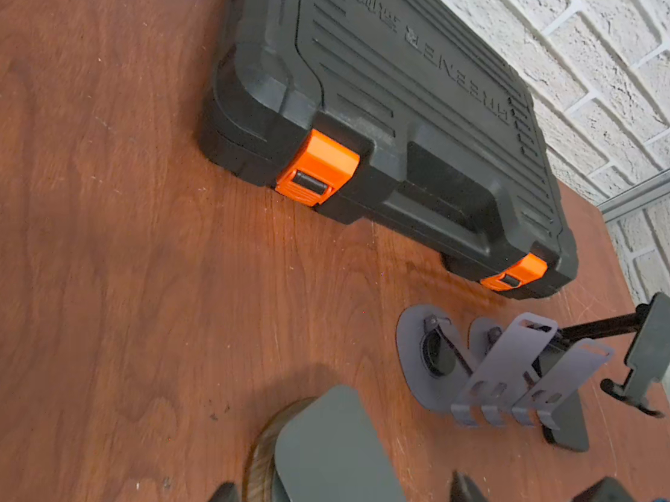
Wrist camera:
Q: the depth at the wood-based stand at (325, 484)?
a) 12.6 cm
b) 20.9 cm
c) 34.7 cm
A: b)
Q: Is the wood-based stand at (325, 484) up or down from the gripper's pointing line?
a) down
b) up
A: a)
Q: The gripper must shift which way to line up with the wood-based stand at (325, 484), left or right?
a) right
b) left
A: b)
